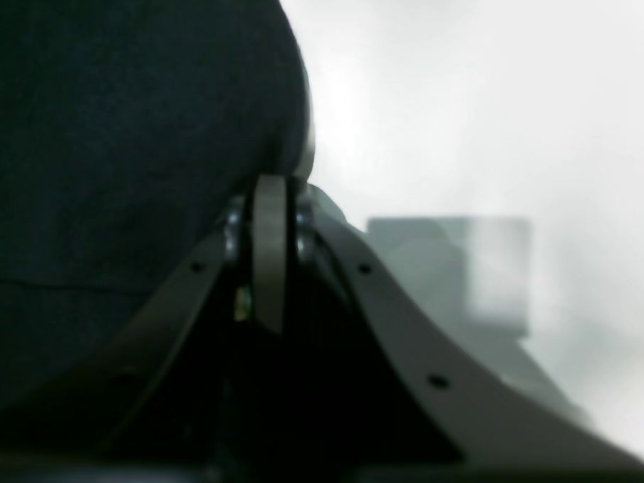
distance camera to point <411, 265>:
12.0 centimetres
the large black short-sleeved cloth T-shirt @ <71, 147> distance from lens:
13.3 centimetres
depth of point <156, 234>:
13.3 centimetres
